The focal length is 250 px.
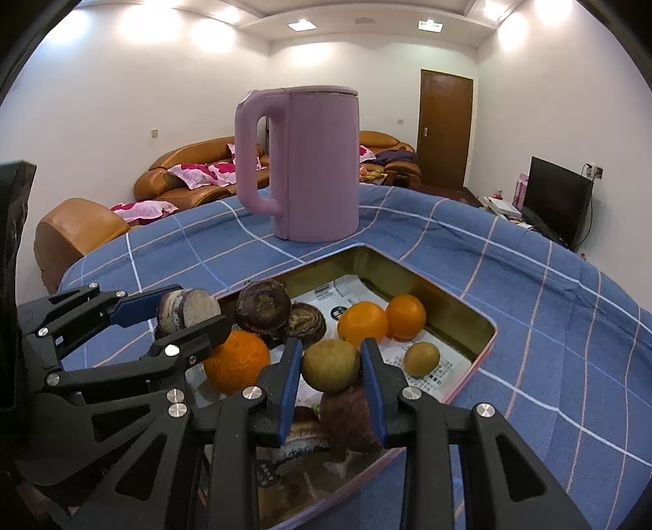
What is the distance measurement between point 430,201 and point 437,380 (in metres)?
0.274

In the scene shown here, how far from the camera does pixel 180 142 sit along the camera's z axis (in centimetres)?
222.6

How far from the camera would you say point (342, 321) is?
185mm

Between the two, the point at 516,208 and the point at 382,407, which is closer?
the point at 382,407

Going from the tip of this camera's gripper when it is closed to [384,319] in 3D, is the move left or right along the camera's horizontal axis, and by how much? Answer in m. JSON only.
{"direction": "right", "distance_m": 0.040}

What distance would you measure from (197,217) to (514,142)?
2954 millimetres

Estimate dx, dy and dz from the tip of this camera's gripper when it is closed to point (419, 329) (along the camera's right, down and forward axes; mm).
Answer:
(70, 2, 57)

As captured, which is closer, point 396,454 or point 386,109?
point 396,454

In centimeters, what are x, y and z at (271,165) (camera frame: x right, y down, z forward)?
(-7.7, -15.4, 30.4)

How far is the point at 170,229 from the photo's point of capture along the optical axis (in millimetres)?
327

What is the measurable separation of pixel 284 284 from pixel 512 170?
2901 mm

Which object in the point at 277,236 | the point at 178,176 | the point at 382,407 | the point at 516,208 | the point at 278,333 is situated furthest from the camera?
the point at 178,176

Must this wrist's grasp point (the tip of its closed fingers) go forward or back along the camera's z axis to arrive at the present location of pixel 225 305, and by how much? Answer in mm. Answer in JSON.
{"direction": "forward", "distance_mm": 46}

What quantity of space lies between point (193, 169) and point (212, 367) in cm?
237.8

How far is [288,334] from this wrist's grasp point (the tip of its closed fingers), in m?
0.061

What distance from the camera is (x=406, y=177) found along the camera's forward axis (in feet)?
9.493

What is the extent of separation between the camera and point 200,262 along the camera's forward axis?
0.297 metres

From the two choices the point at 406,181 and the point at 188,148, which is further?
the point at 406,181

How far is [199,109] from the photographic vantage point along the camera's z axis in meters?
2.277

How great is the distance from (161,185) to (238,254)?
222.4cm

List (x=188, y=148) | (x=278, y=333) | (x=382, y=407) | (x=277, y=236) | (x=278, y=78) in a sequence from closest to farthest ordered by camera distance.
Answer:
(x=382, y=407) → (x=278, y=333) → (x=277, y=236) → (x=188, y=148) → (x=278, y=78)

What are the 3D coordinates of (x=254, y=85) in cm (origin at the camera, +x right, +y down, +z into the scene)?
(-122.1, -317.1, 301.9)

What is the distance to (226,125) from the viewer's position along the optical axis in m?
2.840

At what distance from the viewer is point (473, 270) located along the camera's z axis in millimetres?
272

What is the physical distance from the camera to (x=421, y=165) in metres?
3.699

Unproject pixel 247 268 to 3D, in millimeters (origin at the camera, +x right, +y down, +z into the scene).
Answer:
(-97, -15, 286)

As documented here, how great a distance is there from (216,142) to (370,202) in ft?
9.685
